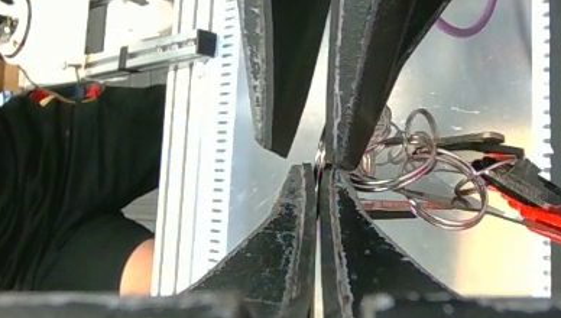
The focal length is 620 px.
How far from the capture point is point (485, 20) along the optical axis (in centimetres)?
49.7

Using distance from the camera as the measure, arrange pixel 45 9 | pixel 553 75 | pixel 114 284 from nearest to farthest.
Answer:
1. pixel 553 75
2. pixel 45 9
3. pixel 114 284

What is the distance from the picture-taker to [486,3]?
1.633 ft

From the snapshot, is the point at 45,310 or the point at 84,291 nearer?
the point at 45,310

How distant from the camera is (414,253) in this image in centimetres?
53.3

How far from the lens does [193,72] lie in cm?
75.1

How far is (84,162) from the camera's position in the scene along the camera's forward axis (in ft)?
3.496

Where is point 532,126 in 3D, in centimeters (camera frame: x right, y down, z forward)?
(19.5, -2.5, 46.6)

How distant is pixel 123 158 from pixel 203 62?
1.306 ft

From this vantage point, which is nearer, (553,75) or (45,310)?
(45,310)

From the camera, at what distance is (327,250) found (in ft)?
0.311

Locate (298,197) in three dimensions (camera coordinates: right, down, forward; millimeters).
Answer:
(4, 7, 121)

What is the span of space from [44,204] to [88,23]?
0.319 metres

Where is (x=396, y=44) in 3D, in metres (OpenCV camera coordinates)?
(0.025, -0.024, 0.129)

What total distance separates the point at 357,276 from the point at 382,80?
0.192 ft

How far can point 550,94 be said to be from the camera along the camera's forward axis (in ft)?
1.493

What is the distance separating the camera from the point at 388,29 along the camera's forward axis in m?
0.122

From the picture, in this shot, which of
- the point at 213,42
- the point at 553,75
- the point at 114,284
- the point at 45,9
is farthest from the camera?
the point at 114,284

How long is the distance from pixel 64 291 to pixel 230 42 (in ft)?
1.771

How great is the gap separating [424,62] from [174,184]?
358mm

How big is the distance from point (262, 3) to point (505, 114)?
40.2 cm

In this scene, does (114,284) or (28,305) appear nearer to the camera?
(28,305)

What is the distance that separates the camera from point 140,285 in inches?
37.81
